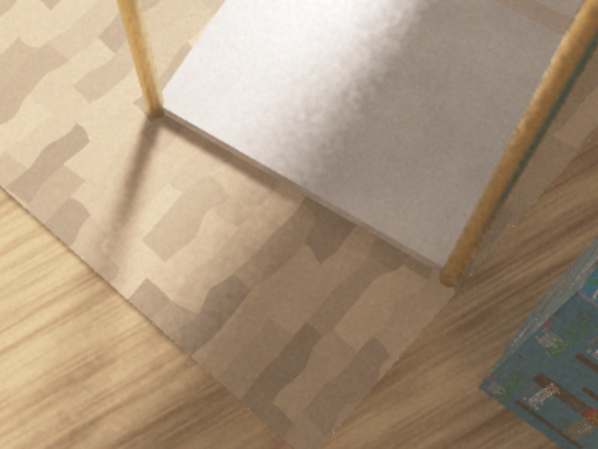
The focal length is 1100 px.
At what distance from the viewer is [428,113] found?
64.0 cm

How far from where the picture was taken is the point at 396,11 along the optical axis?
2.165ft

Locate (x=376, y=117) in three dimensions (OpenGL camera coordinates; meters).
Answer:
(0.045, 0.061, -0.638)

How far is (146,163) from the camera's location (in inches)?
25.16

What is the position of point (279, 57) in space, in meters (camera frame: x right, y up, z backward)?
(-0.012, 0.099, -0.650)

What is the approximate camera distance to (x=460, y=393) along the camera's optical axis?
0.603 meters

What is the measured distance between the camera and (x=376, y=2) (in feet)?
2.171

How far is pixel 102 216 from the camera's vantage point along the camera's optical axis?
0.628 m

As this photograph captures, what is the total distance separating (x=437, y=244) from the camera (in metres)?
0.615

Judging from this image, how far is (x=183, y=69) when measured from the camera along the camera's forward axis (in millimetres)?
646

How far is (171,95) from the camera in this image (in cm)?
64.1
